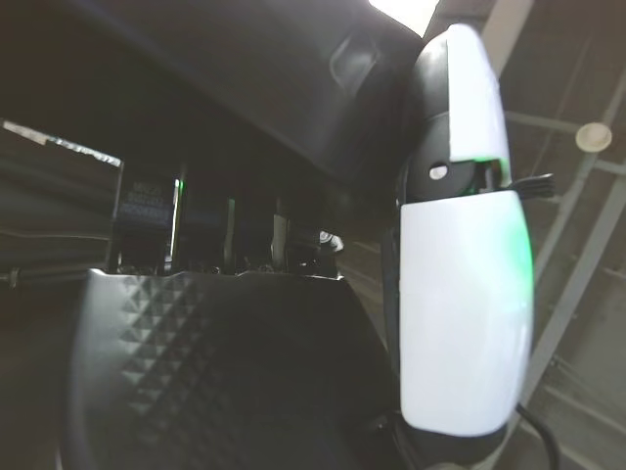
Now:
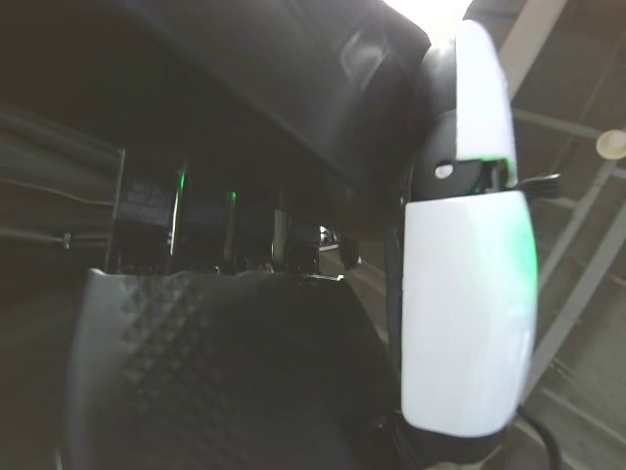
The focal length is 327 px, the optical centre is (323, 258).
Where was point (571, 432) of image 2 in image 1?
[577, 429]
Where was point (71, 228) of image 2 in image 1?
[19, 264]
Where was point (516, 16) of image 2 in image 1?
[487, 17]
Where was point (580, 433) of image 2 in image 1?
[586, 429]
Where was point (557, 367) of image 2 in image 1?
[557, 364]
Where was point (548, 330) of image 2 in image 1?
[545, 326]
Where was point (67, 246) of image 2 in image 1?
[13, 284]
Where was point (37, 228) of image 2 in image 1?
out of view
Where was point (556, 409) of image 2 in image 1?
[560, 407]
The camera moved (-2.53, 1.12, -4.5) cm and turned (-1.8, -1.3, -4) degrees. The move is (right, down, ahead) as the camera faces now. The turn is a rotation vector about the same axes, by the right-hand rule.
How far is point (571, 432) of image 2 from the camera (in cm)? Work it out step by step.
In image 1: (577, 429)
Lens distortion: too large to triangulate
Depth ≈ 210.6 cm
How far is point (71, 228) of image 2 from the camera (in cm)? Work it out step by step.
In image 1: (19, 264)
Lens distortion: too large to triangulate
Depth ≈ 50.9 cm
